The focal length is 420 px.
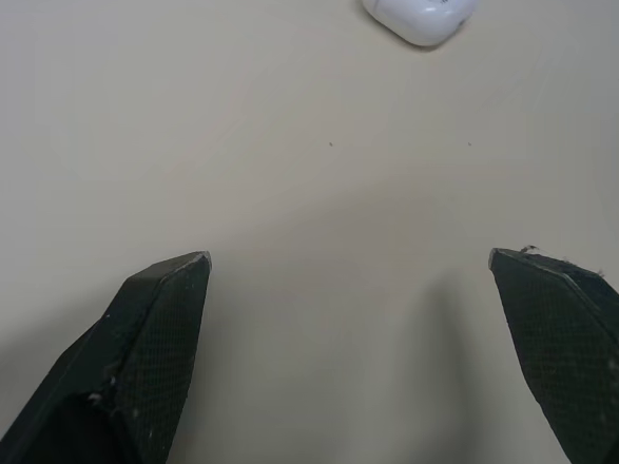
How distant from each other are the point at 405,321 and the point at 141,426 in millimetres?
68

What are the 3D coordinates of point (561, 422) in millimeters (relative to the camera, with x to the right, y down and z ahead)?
(44, 33, 70)

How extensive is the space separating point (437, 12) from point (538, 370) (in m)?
0.14

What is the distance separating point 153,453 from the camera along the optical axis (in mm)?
67

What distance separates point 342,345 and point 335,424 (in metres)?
0.02

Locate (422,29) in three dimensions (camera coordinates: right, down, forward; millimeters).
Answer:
(45, -81, 163)

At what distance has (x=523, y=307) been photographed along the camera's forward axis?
8.3cm

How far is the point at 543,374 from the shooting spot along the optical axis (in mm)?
76

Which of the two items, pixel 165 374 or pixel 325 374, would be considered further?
pixel 325 374

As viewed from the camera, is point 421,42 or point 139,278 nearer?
point 139,278

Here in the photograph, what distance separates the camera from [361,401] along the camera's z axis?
0.318 ft

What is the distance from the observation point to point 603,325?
2.44 inches

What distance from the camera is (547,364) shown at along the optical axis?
7.4cm

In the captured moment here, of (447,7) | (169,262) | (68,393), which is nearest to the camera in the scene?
(68,393)

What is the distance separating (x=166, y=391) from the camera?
7.2 cm

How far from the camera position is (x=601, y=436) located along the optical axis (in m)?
0.06

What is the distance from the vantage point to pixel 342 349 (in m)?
0.10

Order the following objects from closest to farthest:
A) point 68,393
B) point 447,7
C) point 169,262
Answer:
point 68,393 → point 169,262 → point 447,7

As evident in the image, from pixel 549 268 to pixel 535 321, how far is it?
0.01 m

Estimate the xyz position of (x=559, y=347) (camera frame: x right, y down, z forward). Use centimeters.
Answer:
(4.4, 2.0, 7.1)

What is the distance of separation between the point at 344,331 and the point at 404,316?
1.7 centimetres

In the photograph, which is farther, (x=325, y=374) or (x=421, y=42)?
(x=421, y=42)
